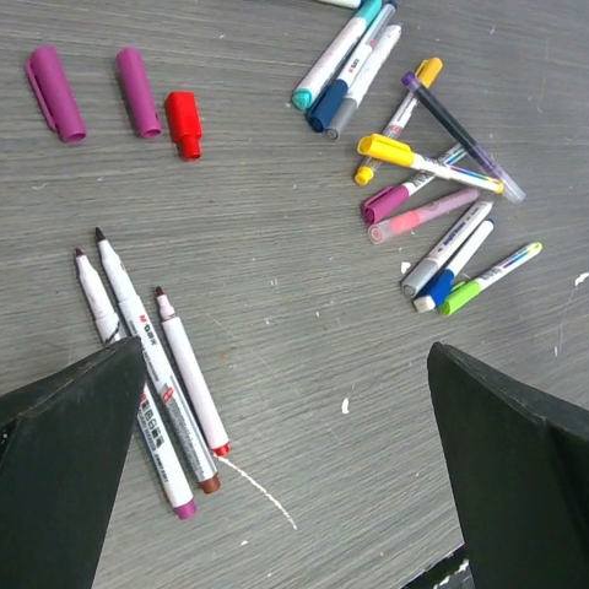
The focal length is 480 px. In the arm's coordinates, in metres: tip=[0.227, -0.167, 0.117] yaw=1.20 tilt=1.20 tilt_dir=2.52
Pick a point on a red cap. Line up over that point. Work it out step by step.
Red cap: pixel (182, 103)
Spot straight below the gripper: (178, 372)
Error right in the picture ≈ -0.012 m
Error up in the picture ≈ 0.135 m
Picture right, in the arm's axes = (cos(yaw), sin(yaw)) = (cos(1.20), sin(1.20)) = (0.362, 0.932)
Picture up, in the arm's axes = (-sin(yaw), cos(yaw)) = (-0.932, 0.362)
Move = error right · picture right + error up · picture up = -0.012 · (0.362, 0.932) + 0.135 · (-0.932, 0.362) = (-0.130, 0.038) m
Target = tip + move = (0.227, -0.167) + (-0.130, 0.038) = (0.097, -0.129) m
Length of the move = √((-0.130)² + 0.038²) = 0.135 m
Lined up already (within 0.02 m)? 0.135 ≥ 0.02, so no
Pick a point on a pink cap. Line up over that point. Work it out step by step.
Pink cap: pixel (53, 92)
Spot straight below the gripper: (178, 372)
Error right in the picture ≈ -0.071 m
Error up in the picture ≈ 0.121 m
Picture right, in the arm's axes = (cos(yaw), sin(yaw)) = (cos(1.20), sin(1.20)) = (0.362, 0.932)
Picture up, in the arm's axes = (-sin(yaw), cos(yaw)) = (-0.932, 0.362)
Move = error right · picture right + error up · picture up = -0.071 · (0.362, 0.932) + 0.121 · (-0.932, 0.362) = (-0.138, -0.022) m
Target = tip + move = (0.227, -0.167) + (-0.138, -0.022) = (0.089, -0.189) m
Length of the move = √((-0.138)² + (-0.022)²) = 0.140 m
Lined up already (within 0.02 m)? 0.140 ≥ 0.02, so no
